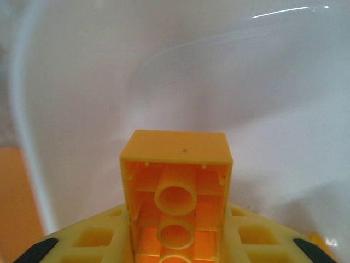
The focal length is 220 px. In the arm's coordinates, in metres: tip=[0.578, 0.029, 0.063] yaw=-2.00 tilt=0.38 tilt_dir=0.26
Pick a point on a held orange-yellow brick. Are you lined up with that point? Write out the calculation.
Held orange-yellow brick: pixel (175, 164)
Where the gripper would land: (176, 215)
Gap right in the picture ≈ 0.004 m
Gap up in the picture ≈ 0.028 m
Picture right, in the arm's axes = (cos(yaw), sin(yaw)) = (cos(-2.00), sin(-2.00)) = (-0.416, -0.909)
Picture up, in the arm's axes = (-sin(yaw), cos(yaw)) = (0.909, -0.416)
Move = gap right × picture right + gap up × picture up = 0.004 × (-0.416, -0.909) + 0.028 × (0.909, -0.416) = (0.024, -0.015) m
New position = tip + move = (0.578, 0.029) + (0.024, -0.015) = (0.602, 0.014) m
Distance to move = √(0.024² + (-0.015)²) = 0.028 m
Lined up (within 0.02 m)? 0.028 ≥ 0.02, so no
